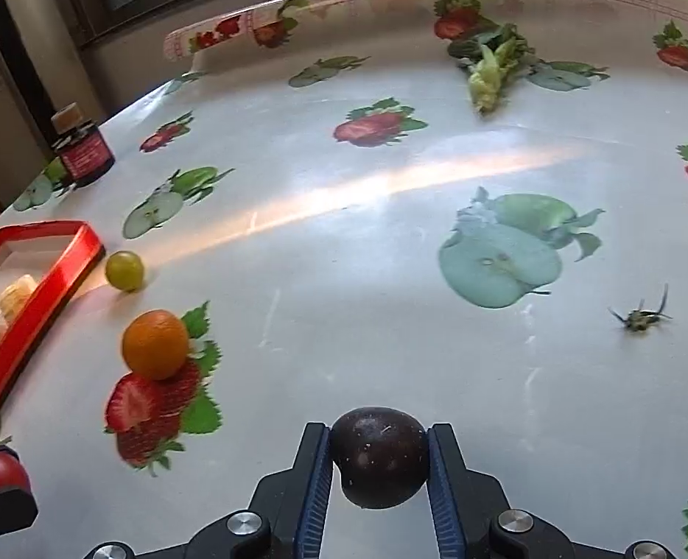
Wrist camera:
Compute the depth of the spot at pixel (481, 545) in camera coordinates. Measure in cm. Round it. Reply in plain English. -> The camera is separated from the spot at pixel (481, 545) by 7 centimeters.
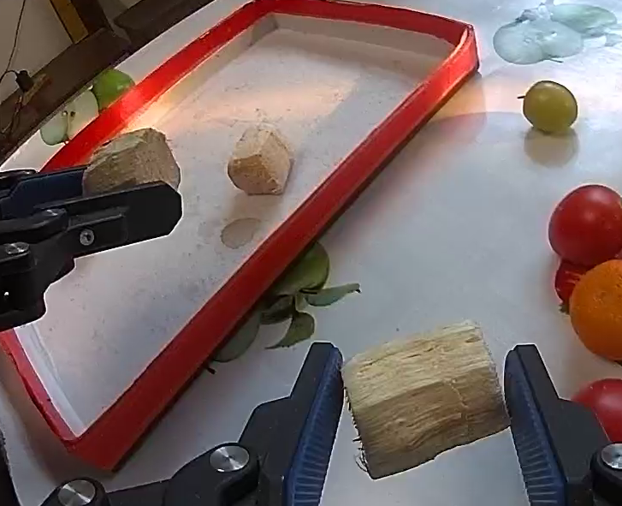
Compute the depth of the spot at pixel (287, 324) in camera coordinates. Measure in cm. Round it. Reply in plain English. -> The camera is separated from the spot at pixel (287, 324) by 23 centimeters.
